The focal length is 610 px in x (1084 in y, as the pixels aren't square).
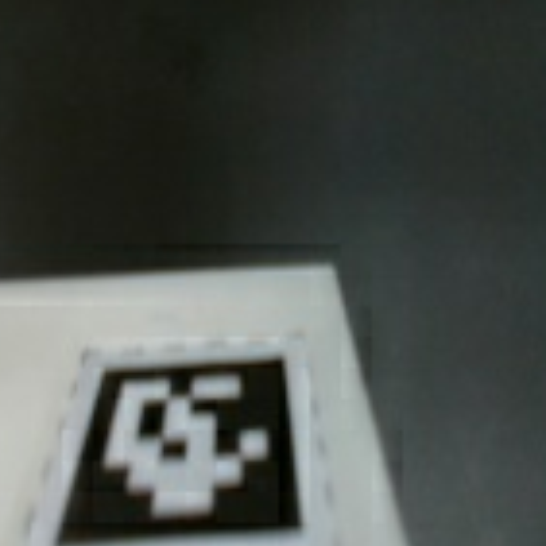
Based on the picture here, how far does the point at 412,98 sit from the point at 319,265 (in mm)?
29

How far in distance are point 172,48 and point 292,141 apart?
0.029m

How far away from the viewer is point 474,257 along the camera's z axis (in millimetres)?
145

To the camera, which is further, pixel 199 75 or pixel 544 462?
pixel 544 462

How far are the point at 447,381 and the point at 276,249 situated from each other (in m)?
0.046

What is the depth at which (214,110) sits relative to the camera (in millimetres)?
136

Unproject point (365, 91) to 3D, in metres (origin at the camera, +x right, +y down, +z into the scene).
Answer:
(0.020, -0.023, 0.136)

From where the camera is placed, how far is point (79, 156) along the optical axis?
5.36 inches

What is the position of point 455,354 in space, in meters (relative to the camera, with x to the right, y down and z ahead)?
(0.044, 0.011, 0.149)

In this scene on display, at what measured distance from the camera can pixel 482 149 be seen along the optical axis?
5.52 inches

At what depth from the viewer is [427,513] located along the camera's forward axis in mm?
157

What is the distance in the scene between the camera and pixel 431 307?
0.147m

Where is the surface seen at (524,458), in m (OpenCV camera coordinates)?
(0.063, 0.026, 0.156)

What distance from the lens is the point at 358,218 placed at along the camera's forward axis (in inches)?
5.58

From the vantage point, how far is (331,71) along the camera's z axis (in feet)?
0.444

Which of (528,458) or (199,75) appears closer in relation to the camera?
(199,75)

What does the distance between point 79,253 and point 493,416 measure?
10.3cm

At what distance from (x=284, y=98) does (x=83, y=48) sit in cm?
4.4

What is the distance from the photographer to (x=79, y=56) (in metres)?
0.132

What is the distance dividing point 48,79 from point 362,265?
7.4cm
